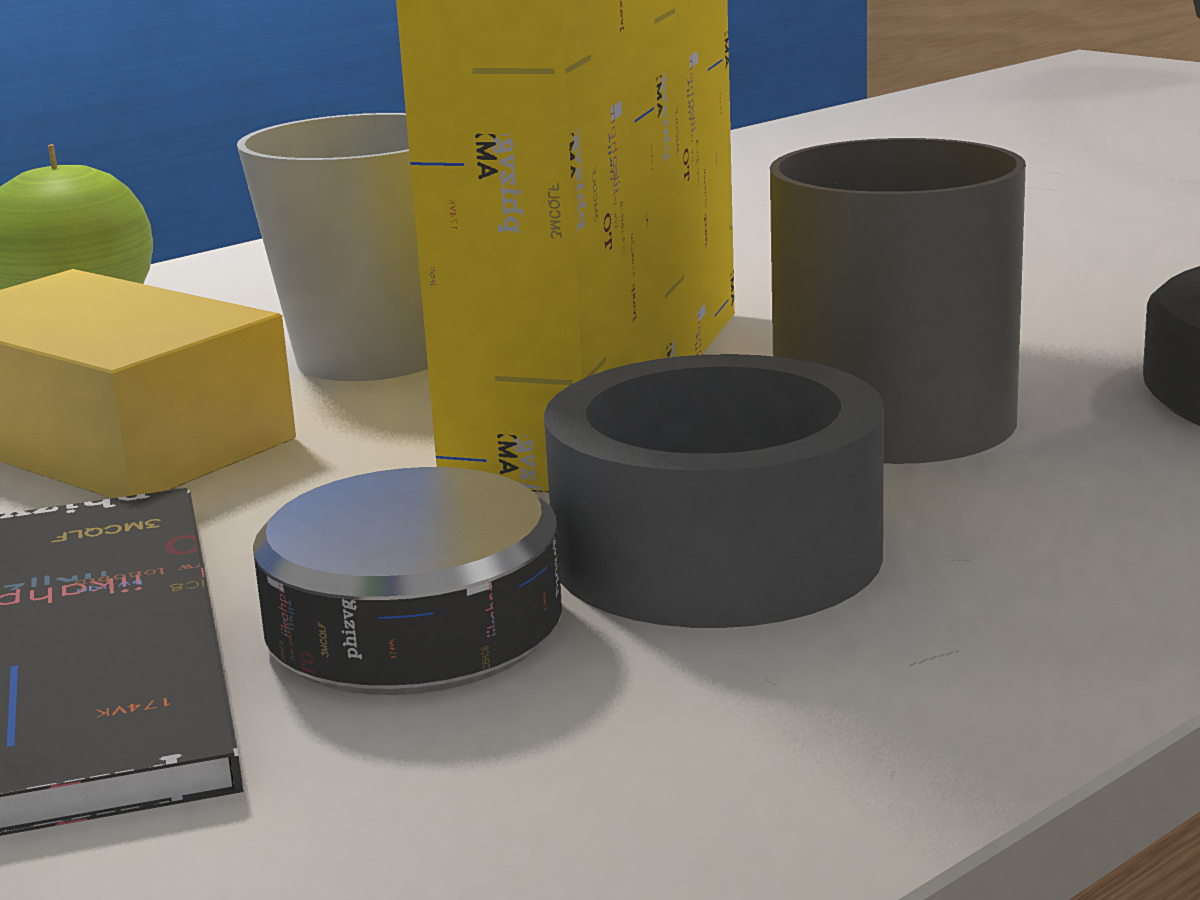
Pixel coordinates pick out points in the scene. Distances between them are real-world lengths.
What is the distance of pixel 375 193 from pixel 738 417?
193mm

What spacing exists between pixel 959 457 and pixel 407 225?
0.763 ft

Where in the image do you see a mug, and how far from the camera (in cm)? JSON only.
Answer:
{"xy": [906, 282], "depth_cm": 61.0}

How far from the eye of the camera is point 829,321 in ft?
2.05

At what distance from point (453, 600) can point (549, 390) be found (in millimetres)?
139

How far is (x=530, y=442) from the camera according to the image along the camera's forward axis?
0.62m

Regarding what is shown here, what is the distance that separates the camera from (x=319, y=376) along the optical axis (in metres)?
0.75

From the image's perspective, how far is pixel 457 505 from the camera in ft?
1.73

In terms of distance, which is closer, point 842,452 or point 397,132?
point 842,452

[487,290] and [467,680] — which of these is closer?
[467,680]

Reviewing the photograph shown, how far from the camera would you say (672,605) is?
52.5cm

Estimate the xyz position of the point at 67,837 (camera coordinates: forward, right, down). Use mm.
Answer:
(439, -126, 92)

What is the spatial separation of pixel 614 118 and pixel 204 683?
244 mm

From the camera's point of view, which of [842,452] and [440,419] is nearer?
[842,452]

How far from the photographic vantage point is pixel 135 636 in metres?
0.51

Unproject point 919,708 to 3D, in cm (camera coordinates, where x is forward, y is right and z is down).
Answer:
(47.6, 8.2, 6.6)

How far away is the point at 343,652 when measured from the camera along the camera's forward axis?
490 mm

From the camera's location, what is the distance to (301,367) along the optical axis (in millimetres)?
758
